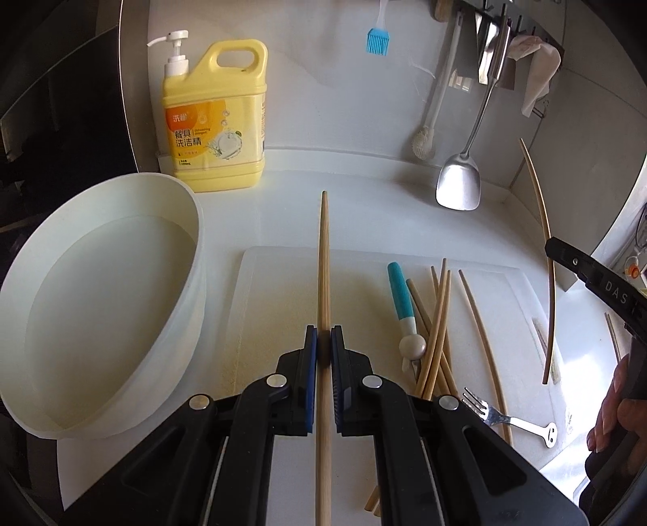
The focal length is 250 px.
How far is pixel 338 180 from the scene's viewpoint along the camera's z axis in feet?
1.275

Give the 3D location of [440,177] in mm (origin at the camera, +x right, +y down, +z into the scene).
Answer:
(189, -150, 351)

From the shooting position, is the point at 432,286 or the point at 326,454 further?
the point at 432,286

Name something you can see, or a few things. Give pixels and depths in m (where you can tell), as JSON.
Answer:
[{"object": "white cutting board", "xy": [283, 291], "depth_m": 0.221}, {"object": "round white plastic basin", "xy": [121, 227], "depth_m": 0.229}, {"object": "white table", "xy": [364, 211], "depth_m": 0.338}, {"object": "smiley-face handle", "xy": [531, 427]}, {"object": "white pump", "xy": [176, 66]}]

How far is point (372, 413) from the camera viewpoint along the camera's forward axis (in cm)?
6.6

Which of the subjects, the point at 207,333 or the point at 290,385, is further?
the point at 207,333

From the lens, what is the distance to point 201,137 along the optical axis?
10.17 inches

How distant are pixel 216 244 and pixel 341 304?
0.155 metres

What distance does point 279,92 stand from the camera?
0.300 metres

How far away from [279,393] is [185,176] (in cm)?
33.7

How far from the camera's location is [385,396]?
6.8 centimetres

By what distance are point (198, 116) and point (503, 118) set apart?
53.0 centimetres

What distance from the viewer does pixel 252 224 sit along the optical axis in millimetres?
292

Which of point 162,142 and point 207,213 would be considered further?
point 162,142

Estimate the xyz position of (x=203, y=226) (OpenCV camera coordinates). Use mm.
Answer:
(-89, -32, 166)

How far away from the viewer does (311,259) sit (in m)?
0.251

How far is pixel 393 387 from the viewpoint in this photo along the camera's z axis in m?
0.073

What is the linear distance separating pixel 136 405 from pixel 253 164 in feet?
1.033
